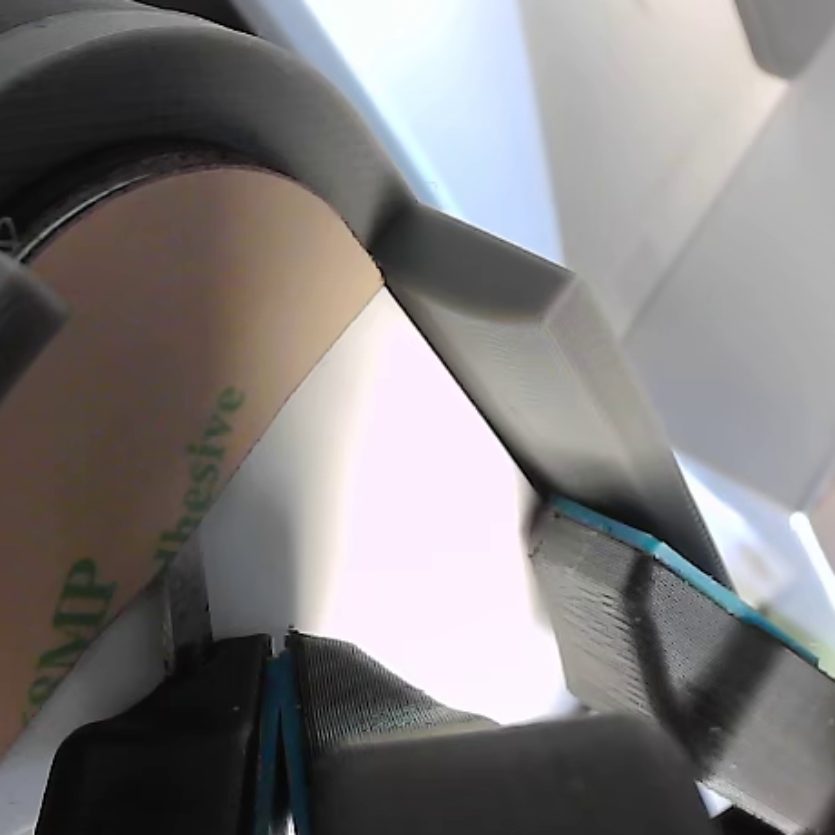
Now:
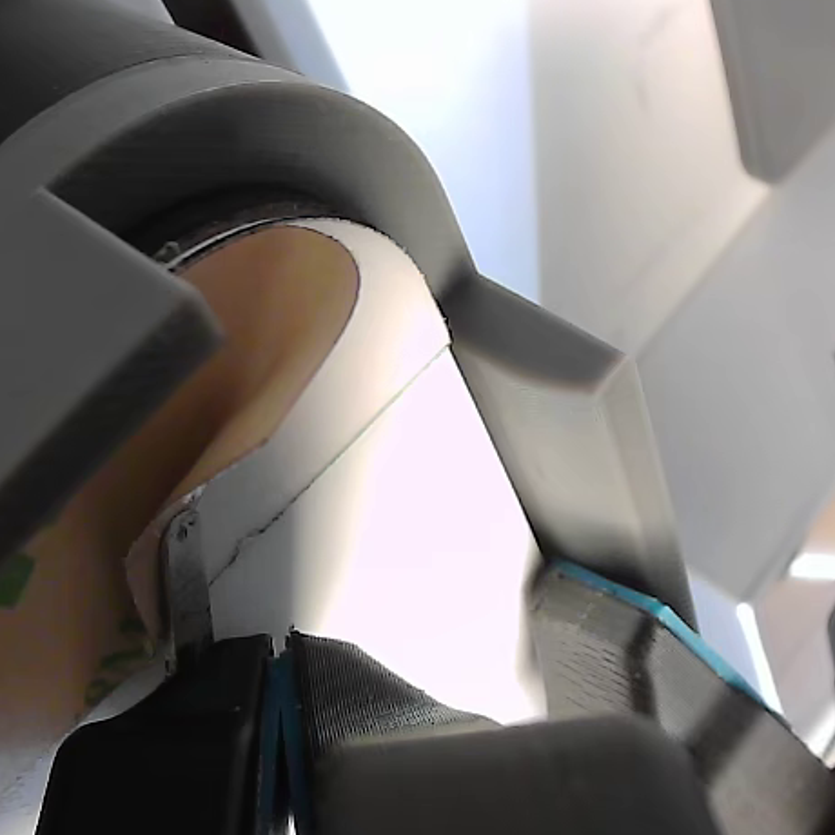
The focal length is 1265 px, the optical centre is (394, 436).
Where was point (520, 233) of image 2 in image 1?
[525, 152]
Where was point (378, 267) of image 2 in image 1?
[283, 211]
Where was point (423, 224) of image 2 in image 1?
[342, 158]
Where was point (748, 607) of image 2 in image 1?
[803, 516]
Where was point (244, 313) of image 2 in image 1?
[131, 278]
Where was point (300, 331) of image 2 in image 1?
[202, 289]
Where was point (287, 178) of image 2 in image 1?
[174, 128]
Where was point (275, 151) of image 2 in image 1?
[154, 101]
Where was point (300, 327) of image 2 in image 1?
[201, 285]
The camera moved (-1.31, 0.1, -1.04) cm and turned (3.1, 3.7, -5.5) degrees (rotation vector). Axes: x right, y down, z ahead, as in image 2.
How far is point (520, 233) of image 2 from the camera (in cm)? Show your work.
Same point in image 1: (525, 152)
Lens distortion: too large to triangulate
Depth by eye ≈ 29.9 cm
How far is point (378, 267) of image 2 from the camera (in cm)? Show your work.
Same point in image 1: (283, 211)
Lens distortion: small
Corrected for the turn = (283, 211) rotated by (-3.1, -3.7, 5.5) degrees = (220, 266)
Shift in x = 220 - 378 = -158 px
Pixels from centre = 220 - 394 = -174 px
Depth = (focal length * move right - pixels from centre * move ahead) / shift = (1265 * (-1.31) - (-174) * (-1.04)) / (-158) = (-1657.15 - 180.96) / (-158) = -1838.11 / (-158) = 11.6 cm
